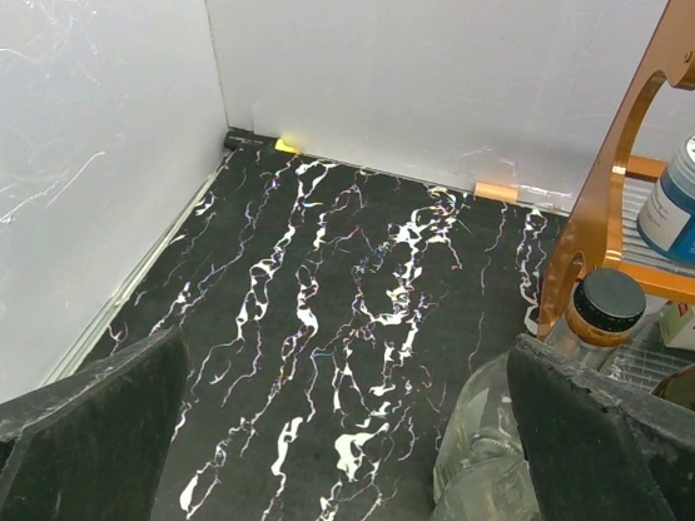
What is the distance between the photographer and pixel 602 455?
0.303 feet

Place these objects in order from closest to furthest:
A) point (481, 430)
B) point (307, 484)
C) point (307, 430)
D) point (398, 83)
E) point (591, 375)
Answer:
point (591, 375) → point (481, 430) → point (307, 484) → point (307, 430) → point (398, 83)

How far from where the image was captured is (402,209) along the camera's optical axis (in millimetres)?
628

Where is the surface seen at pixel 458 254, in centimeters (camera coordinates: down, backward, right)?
(-0.6, -58.3, 12.0)

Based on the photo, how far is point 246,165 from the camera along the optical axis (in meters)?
0.672

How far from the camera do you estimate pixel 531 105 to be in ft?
1.916

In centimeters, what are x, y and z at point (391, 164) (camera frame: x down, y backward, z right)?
(-11.7, -67.1, 5.4)

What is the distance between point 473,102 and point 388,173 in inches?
5.29

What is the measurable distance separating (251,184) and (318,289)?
180 mm

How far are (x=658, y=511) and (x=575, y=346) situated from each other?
18.0 cm

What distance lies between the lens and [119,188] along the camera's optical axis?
0.546 metres

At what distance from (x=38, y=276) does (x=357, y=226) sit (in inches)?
12.46

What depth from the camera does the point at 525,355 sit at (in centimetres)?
13.5

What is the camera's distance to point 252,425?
0.451 m

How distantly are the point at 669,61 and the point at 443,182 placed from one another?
1.129 feet

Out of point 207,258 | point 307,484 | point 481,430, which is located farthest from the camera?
point 207,258

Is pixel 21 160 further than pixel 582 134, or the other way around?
pixel 582 134

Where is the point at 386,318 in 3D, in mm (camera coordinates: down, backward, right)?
(57, -525, 38)

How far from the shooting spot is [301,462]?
1.410ft

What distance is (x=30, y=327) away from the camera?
0.476 meters

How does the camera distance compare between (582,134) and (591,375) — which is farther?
(582,134)

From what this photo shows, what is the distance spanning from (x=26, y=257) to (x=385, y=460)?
342 millimetres
